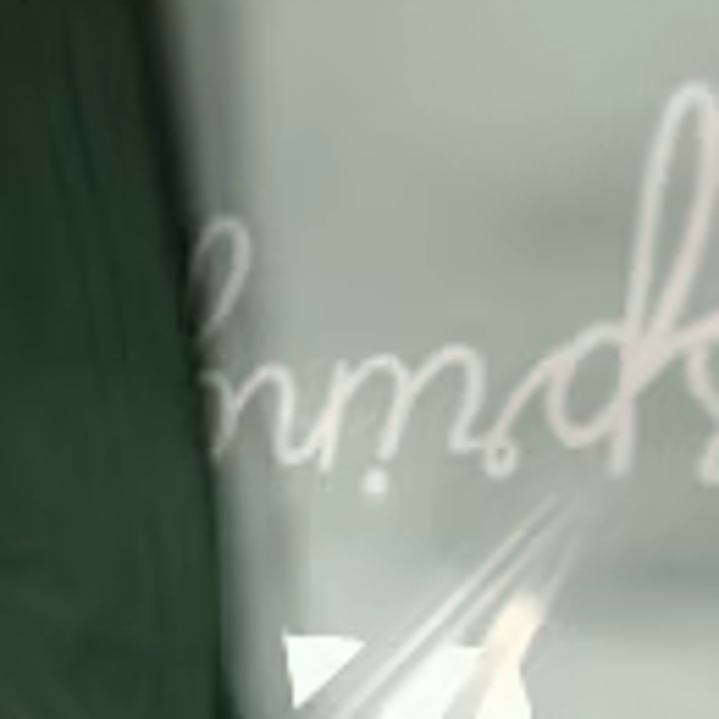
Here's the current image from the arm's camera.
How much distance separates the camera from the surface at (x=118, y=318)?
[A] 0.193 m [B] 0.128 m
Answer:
[A] 0.193 m
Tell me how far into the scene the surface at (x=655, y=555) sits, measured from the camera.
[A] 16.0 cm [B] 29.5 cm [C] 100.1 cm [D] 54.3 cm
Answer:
[A] 16.0 cm
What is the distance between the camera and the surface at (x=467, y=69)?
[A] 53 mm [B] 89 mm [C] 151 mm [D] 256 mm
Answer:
[C] 151 mm
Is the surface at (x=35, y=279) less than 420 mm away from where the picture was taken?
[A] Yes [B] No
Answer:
[A] Yes
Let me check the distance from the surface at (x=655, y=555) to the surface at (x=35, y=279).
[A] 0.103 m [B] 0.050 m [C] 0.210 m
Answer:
[A] 0.103 m
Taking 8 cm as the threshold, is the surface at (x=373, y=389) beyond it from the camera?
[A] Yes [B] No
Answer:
[A] Yes
